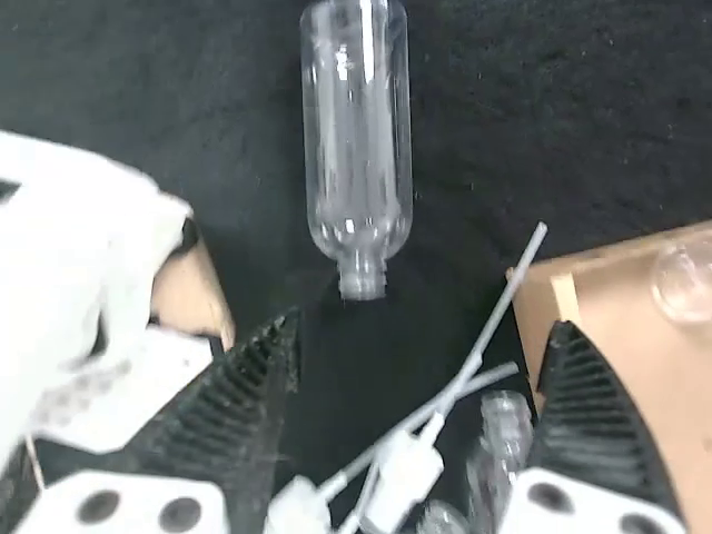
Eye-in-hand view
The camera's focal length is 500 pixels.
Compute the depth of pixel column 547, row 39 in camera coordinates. 22.1 centimeters
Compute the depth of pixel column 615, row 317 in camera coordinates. 22.4 centimeters
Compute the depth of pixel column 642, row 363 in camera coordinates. 22.5 centimeters
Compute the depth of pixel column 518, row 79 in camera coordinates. 22.1 centimeters
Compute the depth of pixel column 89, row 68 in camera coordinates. 21.1 centimeters
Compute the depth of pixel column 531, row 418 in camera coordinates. 21.7 centimeters
